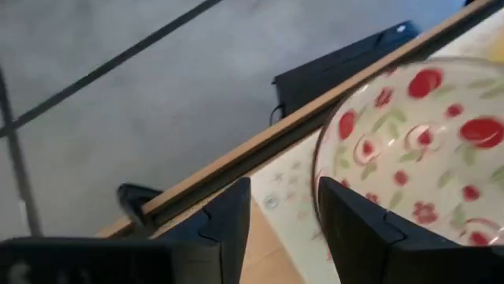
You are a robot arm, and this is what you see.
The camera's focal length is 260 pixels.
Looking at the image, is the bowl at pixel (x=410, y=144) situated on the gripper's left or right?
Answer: Right.
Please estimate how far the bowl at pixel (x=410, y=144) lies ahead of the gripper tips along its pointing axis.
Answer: 79mm.
